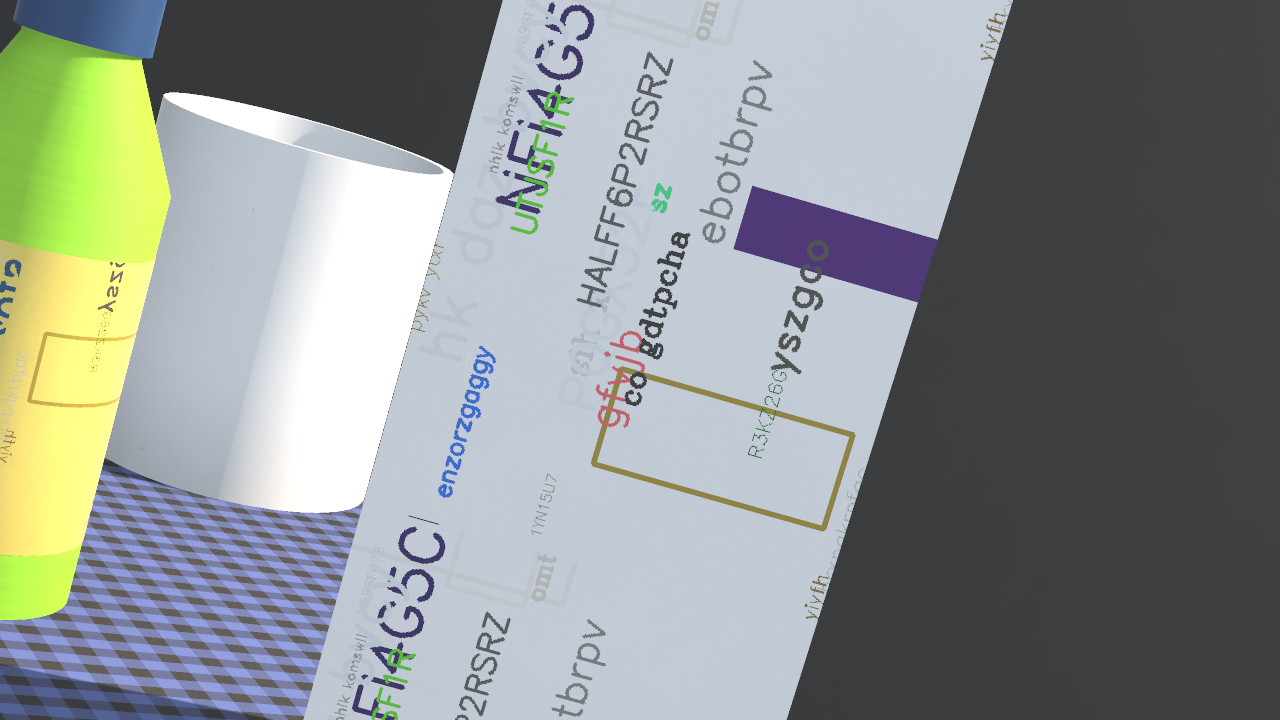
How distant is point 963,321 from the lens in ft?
9.138

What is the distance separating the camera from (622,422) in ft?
0.962

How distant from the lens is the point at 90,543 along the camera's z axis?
1.772 feet

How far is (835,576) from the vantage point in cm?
286.4

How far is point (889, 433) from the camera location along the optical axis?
9.280ft

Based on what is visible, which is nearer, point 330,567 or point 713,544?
point 713,544

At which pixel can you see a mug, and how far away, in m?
[275,306], 0.602 m

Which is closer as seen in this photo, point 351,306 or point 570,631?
point 570,631

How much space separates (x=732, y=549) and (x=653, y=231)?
4.5 centimetres

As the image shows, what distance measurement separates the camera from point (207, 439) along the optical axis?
1.993 ft

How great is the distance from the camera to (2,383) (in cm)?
45.7

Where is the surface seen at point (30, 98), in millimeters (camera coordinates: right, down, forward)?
(-127, -55, 454)

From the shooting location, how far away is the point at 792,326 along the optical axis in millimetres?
291

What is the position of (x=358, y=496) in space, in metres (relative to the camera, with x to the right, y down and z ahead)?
(-0.083, 0.040, 0.645)

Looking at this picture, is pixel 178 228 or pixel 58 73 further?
pixel 178 228

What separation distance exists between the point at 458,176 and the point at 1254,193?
2482 mm

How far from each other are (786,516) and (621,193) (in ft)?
0.162

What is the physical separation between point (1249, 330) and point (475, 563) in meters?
2.475
